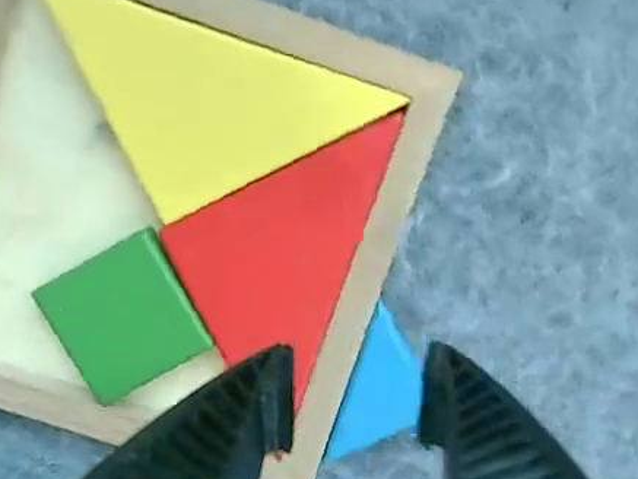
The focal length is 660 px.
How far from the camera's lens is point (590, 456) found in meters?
0.18

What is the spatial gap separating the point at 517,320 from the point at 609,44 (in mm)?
72

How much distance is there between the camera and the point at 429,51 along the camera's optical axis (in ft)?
0.53

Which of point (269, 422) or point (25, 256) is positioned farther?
point (25, 256)

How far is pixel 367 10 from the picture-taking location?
0.16 m

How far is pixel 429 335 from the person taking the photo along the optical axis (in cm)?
17.3

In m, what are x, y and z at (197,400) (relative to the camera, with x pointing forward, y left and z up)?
(0.104, 0.019, -0.025)

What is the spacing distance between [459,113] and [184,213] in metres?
0.07

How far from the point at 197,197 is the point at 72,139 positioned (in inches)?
1.43

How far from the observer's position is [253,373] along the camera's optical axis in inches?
4.44

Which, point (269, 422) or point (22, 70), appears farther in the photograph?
point (22, 70)

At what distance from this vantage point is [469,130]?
16.5cm

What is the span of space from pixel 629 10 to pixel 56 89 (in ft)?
0.47

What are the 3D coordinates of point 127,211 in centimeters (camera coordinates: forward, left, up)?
(16.9, 4.9, 0.7)

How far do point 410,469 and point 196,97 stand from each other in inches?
4.44

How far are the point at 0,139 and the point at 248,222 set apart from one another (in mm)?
66

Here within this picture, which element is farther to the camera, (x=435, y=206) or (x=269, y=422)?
(x=435, y=206)

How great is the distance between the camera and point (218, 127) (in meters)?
0.16

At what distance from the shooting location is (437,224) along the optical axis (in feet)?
0.55

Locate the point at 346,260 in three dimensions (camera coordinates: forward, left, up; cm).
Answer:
(16.2, -0.7, -0.5)

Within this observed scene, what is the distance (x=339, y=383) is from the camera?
0.17 m
